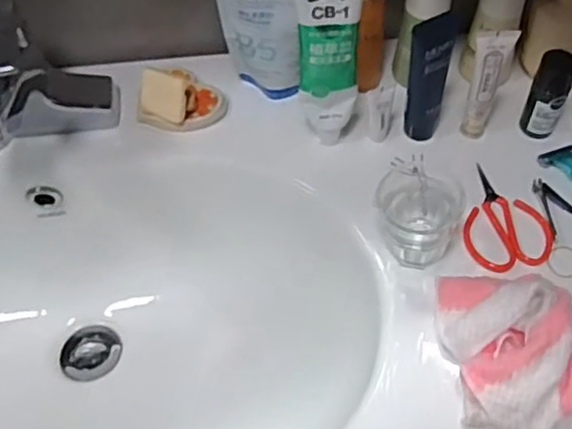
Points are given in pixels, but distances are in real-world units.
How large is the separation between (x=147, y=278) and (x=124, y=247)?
0.040m

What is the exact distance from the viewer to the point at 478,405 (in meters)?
0.478

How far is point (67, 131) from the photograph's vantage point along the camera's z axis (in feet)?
2.176

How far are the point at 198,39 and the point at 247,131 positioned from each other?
0.120 m

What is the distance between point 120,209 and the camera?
697 mm

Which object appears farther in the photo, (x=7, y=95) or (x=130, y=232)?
(x=130, y=232)

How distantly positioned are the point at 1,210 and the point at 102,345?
172 millimetres

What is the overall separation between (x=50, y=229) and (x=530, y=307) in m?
0.465

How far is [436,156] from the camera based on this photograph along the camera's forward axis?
63.1 cm

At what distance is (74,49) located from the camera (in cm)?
70.4

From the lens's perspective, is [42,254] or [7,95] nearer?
[7,95]

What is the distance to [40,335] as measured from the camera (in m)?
0.729

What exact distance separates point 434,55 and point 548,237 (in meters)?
0.189

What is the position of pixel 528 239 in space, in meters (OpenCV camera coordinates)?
(0.215, 0.022, 0.569)

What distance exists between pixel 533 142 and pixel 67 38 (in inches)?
18.51

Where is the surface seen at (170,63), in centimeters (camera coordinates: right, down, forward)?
(-11.5, -15.6, 71.9)

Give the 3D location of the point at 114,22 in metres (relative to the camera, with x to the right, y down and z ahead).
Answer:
(-0.165, -0.191, 0.698)

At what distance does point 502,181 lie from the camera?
1.989ft

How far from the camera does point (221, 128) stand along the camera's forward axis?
677 mm

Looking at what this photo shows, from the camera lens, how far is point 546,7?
0.622 metres
